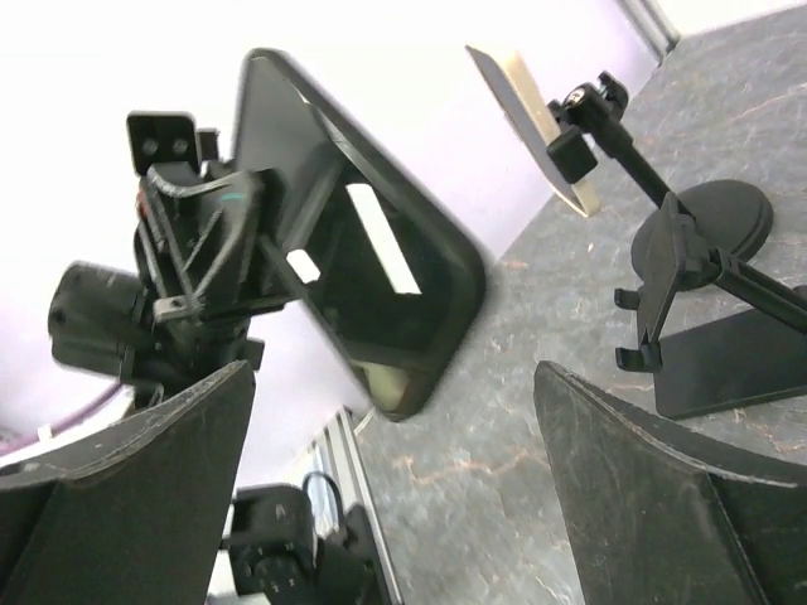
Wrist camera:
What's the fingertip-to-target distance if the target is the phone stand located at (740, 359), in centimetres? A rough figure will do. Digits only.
29

